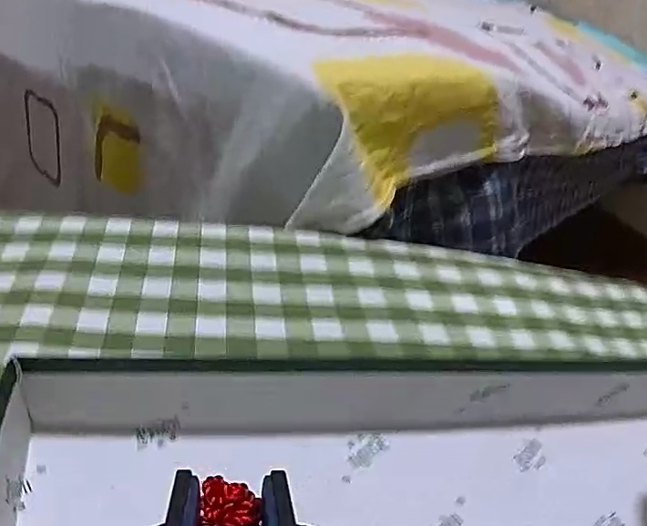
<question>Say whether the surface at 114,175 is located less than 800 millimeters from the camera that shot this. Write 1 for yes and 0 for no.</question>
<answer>1</answer>
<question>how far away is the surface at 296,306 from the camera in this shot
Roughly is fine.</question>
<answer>293 millimeters</answer>
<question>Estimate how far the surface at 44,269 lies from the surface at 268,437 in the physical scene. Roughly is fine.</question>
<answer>168 millimeters</answer>
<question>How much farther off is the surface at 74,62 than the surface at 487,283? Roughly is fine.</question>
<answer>167 millimeters</answer>
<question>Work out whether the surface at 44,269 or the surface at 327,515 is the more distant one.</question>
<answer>the surface at 44,269</answer>
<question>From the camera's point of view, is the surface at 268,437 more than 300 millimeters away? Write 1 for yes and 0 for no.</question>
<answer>0</answer>
